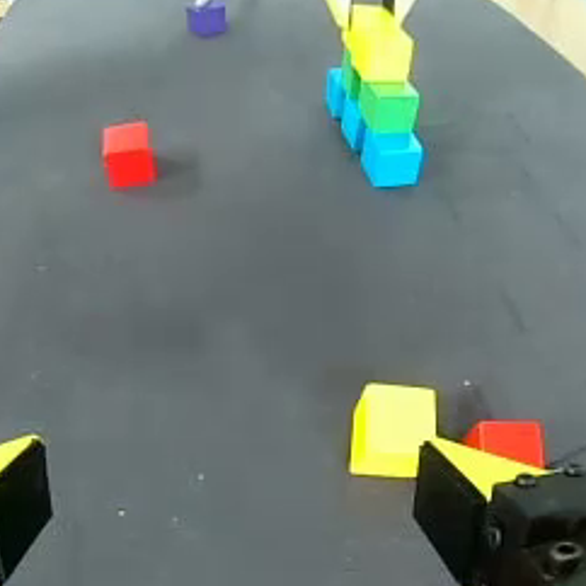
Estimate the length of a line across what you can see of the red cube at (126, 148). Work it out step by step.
Physical size: about 4.2 cm
Opposite edges: (122, 125), (134, 187)
Size in the image = sqrt((134 - 122)^2 + (187 - 125)^2) = 63 px
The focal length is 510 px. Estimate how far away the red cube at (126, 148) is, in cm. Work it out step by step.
Depth = focal length * physical size / size in the image = 510 * 4.2 / 63 = 34.0 cm
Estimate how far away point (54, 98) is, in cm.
41.4
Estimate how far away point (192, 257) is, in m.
0.29
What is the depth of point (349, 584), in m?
0.17
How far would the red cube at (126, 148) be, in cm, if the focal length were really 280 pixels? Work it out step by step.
Depth = focal length * physical size / size in the image = 280 * 4.2 / 63 = 18.7 cm
